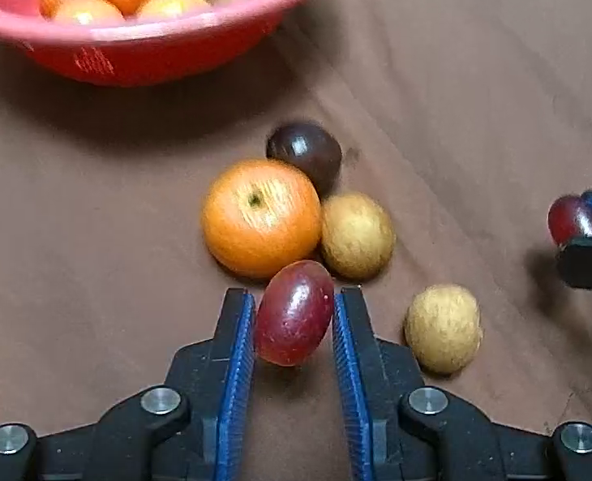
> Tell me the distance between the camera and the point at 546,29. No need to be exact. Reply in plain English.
27 cm, roughly.
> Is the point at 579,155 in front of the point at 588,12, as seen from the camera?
Yep.
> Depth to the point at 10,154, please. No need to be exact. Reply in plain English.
18 cm from the camera.
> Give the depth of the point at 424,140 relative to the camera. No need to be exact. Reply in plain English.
Looks like 21 cm.
